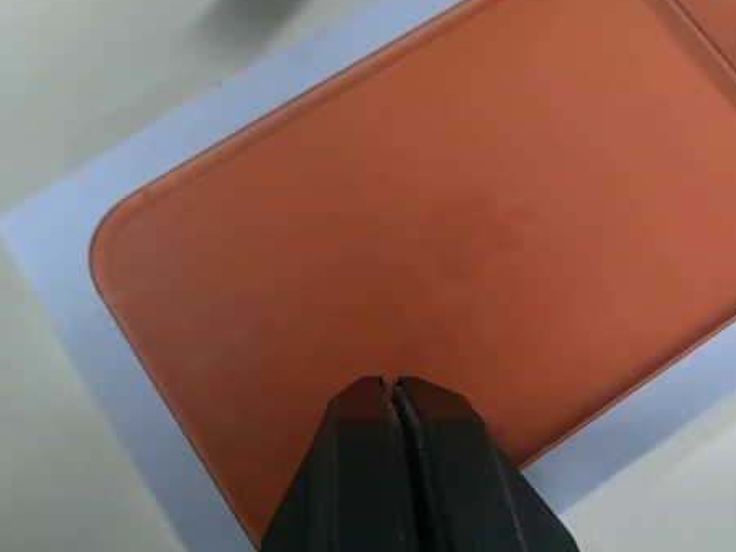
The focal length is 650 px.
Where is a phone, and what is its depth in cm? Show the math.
Position in the image: (516, 209)
Edge pixels: (422, 28), (631, 389)
Span in the image = √((631 - 422)² + (389 - 28)²) = 417 px
Physical span ≈ 7.4 cm
Depth = focal length × physical span / span in the image = 650 × 7.4 / 417 = 11.5 cm
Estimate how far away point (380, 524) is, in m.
0.064
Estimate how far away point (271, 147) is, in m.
0.110
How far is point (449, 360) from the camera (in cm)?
10.2
